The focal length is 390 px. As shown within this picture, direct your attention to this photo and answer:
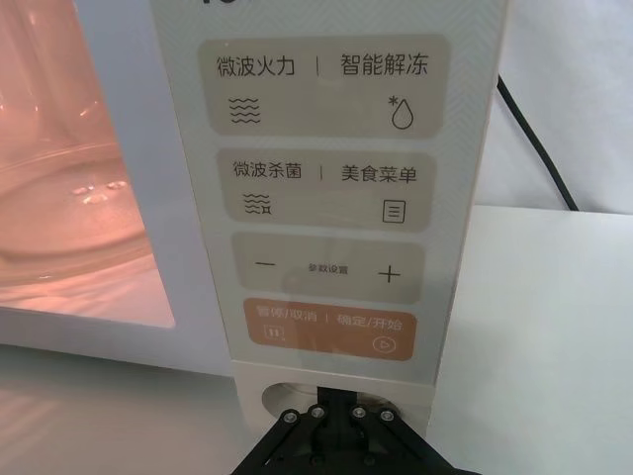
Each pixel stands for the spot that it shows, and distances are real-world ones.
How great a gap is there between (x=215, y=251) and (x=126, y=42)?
6.2 centimetres

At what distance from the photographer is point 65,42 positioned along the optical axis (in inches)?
15.08

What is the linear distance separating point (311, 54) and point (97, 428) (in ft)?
0.708

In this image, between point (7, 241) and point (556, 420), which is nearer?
point (556, 420)

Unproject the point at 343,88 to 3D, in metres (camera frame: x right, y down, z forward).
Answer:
(0.006, -0.037, 0.091)

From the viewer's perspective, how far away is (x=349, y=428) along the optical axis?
0.463ft

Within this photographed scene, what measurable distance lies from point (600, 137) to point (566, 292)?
0.158 metres

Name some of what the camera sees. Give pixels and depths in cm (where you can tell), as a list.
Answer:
- black power cord (539, 139)
- control panel (326, 148): 10.0 cm
- button (279, 399): 17.2 cm

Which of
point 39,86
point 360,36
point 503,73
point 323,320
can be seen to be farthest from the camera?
point 39,86

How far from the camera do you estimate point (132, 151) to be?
0.112 m

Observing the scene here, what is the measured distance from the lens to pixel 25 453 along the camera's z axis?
7.66 inches

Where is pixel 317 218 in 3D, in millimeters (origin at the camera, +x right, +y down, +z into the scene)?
(0, -7, 112)

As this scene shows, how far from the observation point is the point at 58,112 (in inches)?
16.32

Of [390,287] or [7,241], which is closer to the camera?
[390,287]

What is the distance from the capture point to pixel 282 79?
9.3 centimetres

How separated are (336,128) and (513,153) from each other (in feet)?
1.105

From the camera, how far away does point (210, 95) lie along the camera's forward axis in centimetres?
9.8

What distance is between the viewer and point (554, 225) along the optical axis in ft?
1.192
